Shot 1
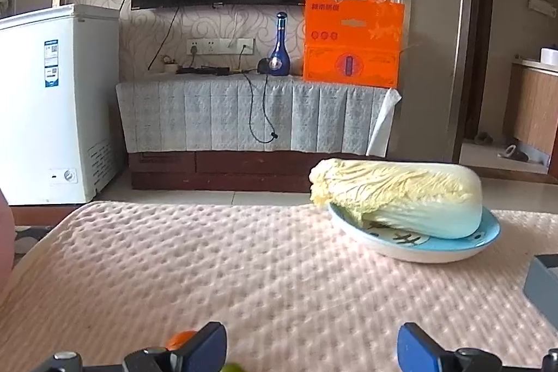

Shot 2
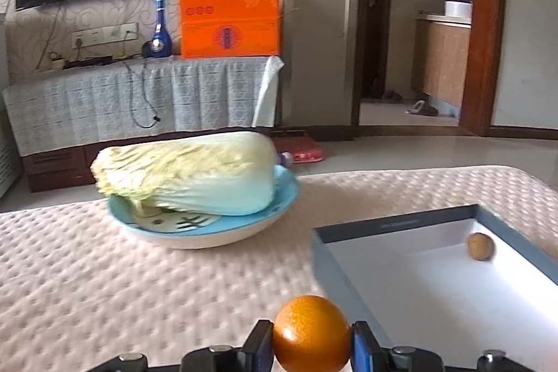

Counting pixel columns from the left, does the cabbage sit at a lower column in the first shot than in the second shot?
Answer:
no
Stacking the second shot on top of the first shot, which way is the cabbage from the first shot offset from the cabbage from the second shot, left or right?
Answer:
right
